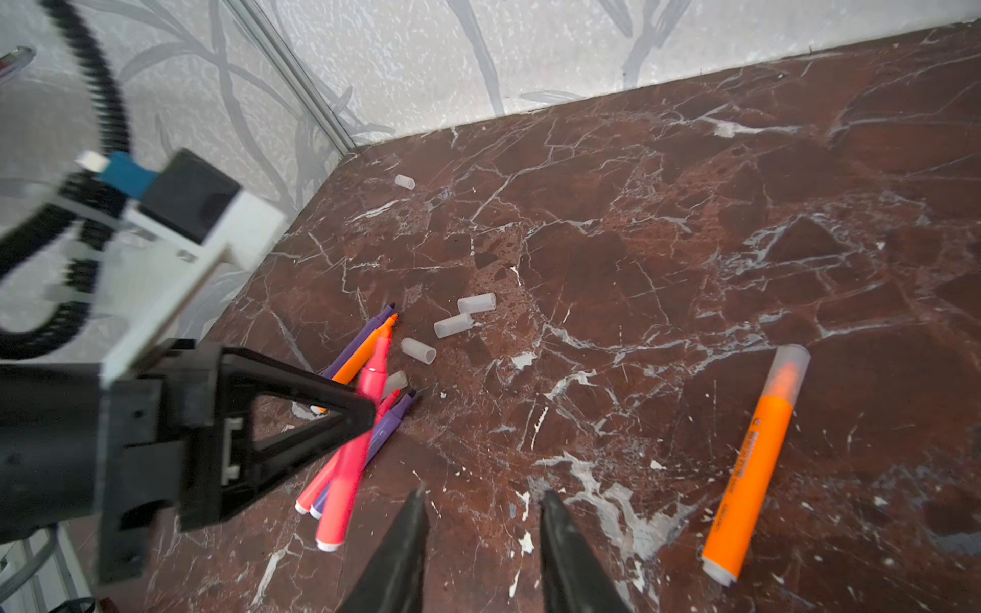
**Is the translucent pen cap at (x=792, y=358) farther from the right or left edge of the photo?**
left

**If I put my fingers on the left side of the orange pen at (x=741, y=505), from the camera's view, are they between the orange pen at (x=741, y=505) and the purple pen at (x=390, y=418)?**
yes

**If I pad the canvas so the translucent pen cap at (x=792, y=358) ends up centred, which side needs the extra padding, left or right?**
right

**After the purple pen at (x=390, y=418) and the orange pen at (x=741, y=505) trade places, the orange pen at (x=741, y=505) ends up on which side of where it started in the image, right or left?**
left

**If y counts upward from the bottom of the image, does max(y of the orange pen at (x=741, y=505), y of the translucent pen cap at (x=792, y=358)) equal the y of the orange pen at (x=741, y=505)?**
no

